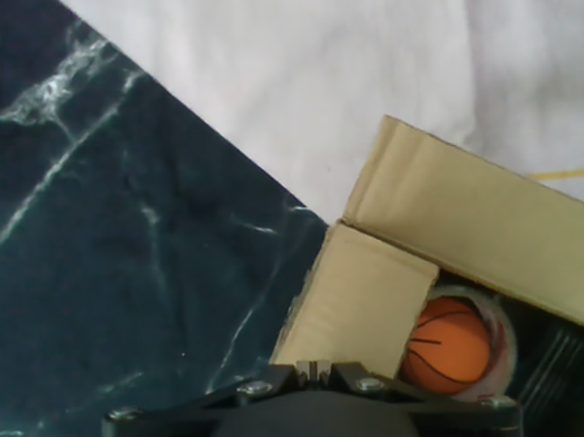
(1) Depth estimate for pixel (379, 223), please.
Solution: roughly 0.275 m
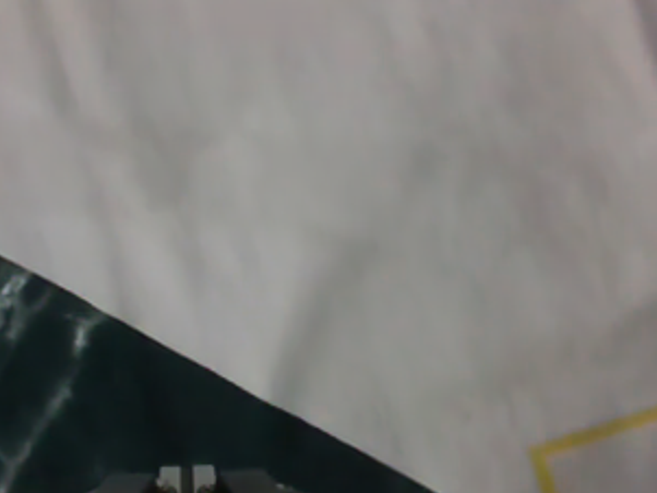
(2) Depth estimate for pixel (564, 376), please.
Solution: roughly 0.396 m
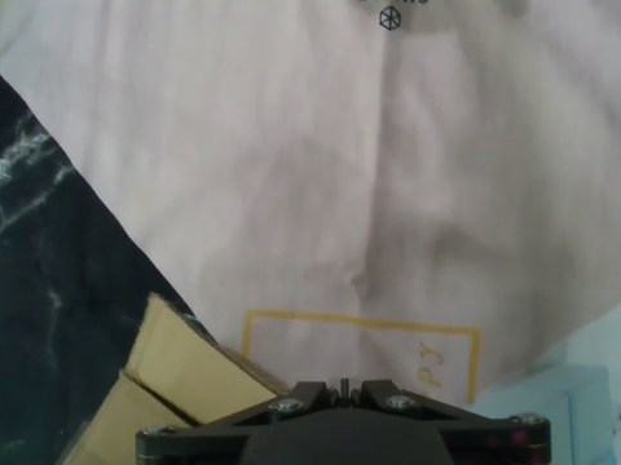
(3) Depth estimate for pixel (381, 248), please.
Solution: roughly 0.425 m
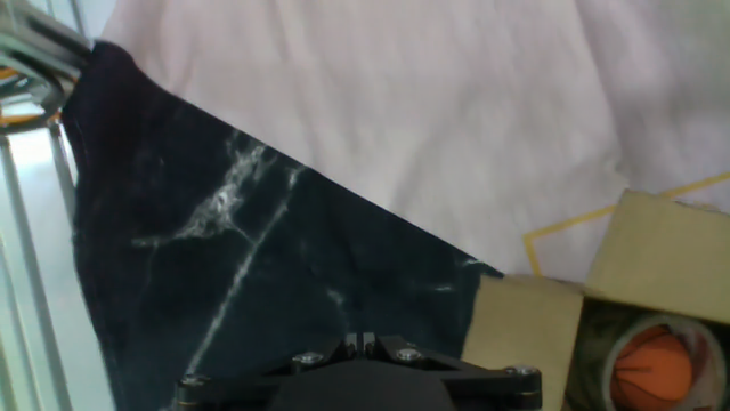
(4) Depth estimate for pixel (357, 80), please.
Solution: roughly 0.392 m
